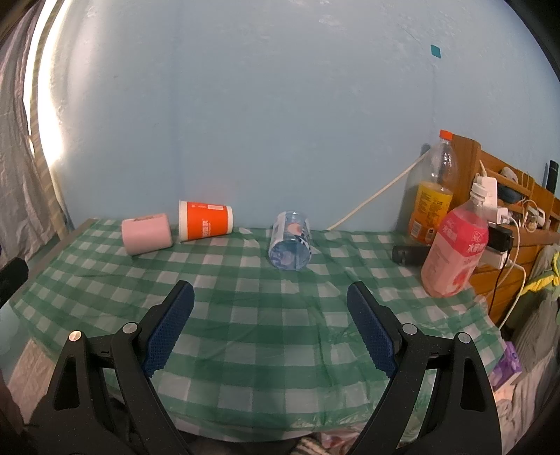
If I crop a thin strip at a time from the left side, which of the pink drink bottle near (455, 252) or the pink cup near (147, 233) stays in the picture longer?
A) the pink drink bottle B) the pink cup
A)
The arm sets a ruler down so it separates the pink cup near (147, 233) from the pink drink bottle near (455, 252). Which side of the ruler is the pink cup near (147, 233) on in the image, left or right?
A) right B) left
B)
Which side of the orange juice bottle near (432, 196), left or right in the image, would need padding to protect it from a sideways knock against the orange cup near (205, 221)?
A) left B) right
A)
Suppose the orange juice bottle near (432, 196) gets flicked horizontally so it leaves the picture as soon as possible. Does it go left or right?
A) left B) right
B)
